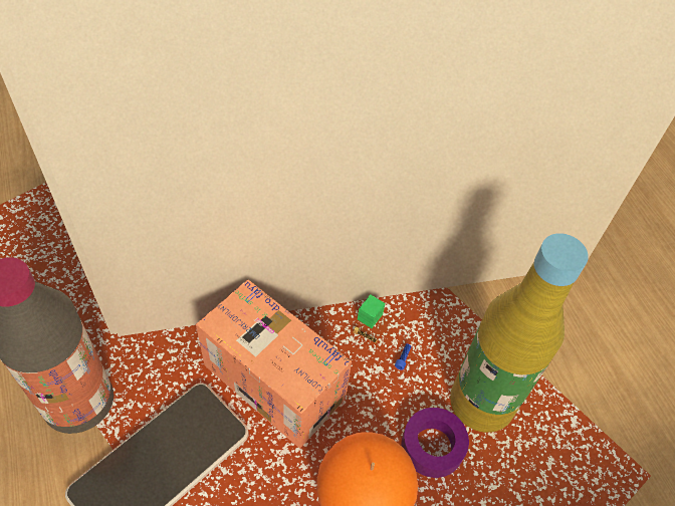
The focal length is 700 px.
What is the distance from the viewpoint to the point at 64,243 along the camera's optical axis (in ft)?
2.310

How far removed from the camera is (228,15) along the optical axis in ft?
1.299

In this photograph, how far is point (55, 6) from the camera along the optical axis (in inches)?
14.58

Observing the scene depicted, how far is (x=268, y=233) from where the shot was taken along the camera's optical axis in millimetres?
567

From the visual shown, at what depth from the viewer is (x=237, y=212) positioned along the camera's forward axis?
1.764 ft

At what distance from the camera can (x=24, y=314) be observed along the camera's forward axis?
465 mm

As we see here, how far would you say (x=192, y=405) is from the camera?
1.978 ft

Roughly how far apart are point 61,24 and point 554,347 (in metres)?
0.382

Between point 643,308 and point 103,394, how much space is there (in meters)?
0.521

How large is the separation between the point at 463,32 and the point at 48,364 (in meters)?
0.363

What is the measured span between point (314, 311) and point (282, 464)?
152 mm

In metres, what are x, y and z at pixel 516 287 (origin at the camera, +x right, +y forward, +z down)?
(0.128, 0.493, 0.025)

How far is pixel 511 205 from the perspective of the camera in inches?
23.87

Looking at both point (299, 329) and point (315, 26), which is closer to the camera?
point (315, 26)

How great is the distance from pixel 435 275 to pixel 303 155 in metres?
0.231

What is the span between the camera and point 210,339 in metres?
0.572

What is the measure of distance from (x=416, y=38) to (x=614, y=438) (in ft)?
1.318

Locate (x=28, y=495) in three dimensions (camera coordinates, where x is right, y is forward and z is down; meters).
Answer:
(-0.247, 0.561, 0.194)

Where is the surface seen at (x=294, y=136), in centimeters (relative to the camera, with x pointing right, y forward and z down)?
(-3.0, 48.4, -8.1)
